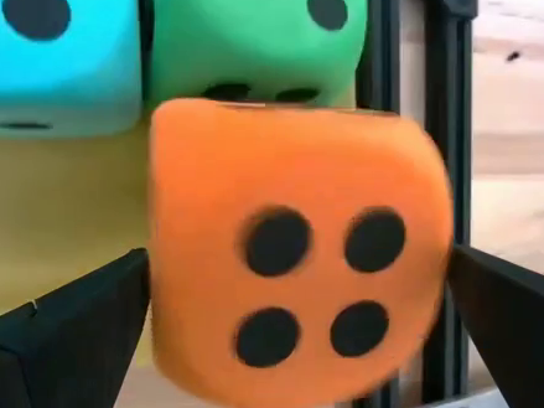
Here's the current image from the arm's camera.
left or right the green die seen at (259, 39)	left
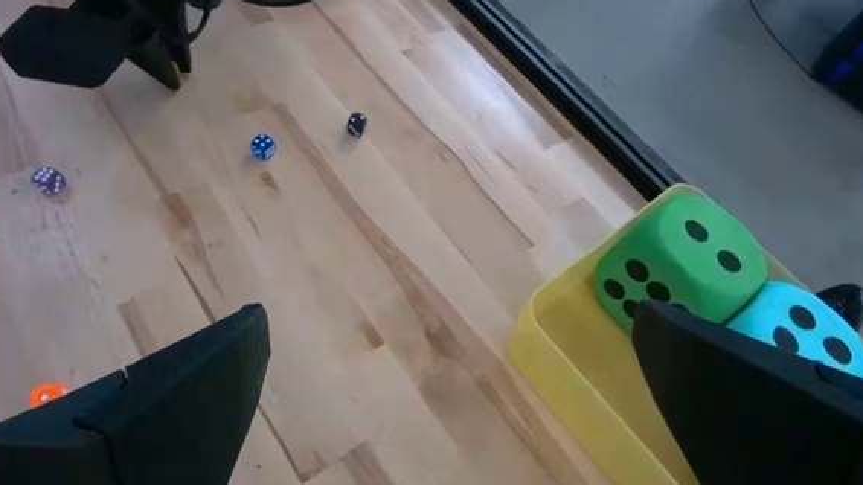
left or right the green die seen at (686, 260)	right
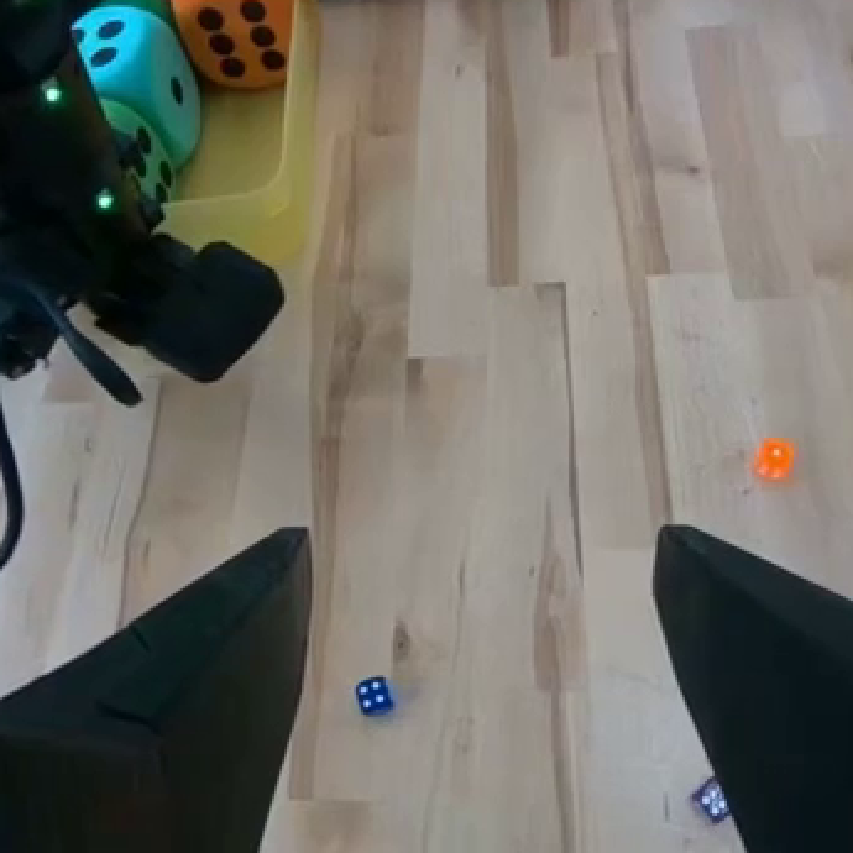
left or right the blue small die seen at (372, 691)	left
